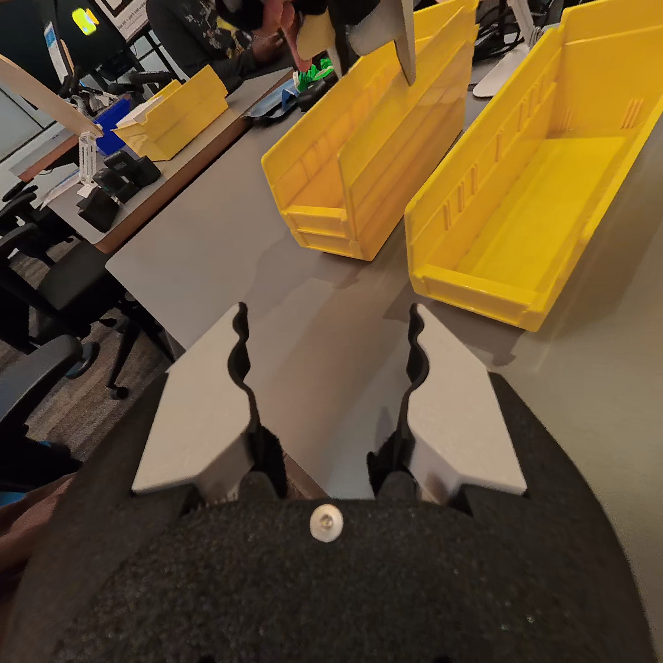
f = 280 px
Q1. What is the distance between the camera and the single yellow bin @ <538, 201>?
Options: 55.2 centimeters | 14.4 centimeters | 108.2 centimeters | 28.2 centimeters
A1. 28.2 centimeters

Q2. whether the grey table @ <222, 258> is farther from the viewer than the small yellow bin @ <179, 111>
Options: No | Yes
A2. No

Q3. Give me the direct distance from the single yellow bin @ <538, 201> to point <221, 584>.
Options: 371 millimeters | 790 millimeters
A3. 371 millimeters

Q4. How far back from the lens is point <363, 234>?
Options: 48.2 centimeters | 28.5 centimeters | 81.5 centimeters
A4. 28.5 centimeters

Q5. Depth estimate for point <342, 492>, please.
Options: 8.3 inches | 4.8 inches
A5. 8.3 inches

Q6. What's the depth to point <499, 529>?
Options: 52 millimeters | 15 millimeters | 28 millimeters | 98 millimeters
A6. 52 millimeters

